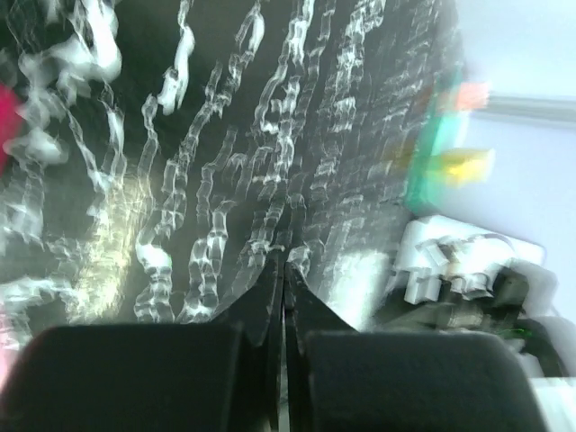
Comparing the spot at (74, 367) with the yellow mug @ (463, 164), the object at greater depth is the yellow mug @ (463, 164).
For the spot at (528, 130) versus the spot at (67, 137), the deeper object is the spot at (528, 130).
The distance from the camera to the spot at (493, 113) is 951 mm.
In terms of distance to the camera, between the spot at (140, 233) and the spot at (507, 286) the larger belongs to the spot at (507, 286).
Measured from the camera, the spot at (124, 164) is 211 mm away.
